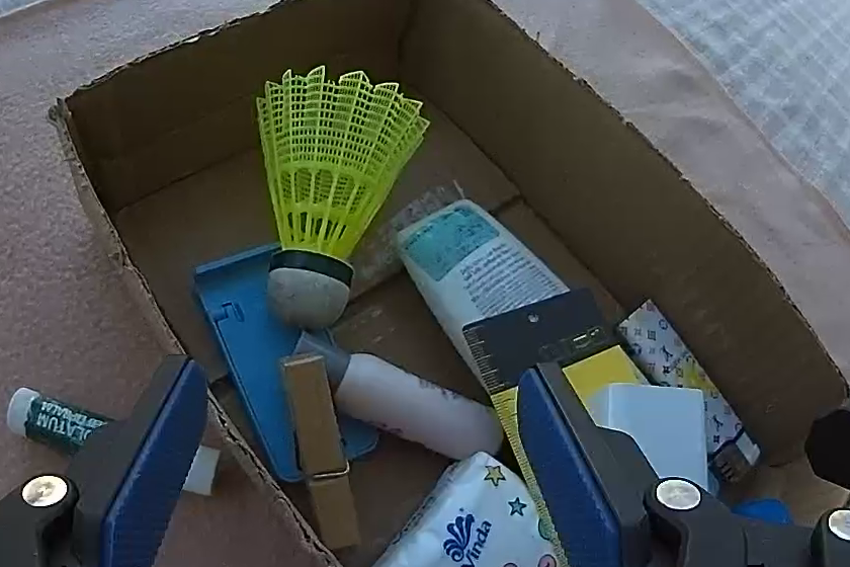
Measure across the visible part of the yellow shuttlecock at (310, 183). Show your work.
Real size ≈ 6.9 cm
Opposite edges: (270, 269), (362, 72)
Size in the image = √((362 − 270)² + (269 − 72)²) = 217 px
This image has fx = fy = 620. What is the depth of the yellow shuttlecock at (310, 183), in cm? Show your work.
Distance from the camera = focal length × real size / size in the image = 620 × 6.9 / 217 = 19.7 cm
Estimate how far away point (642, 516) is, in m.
0.072
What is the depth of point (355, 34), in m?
0.253
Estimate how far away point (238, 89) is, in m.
0.229
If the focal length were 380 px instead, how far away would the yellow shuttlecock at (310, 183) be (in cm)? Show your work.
Distance from the camera = focal length × real size / size in the image = 380 × 6.9 / 217 = 12.1 cm
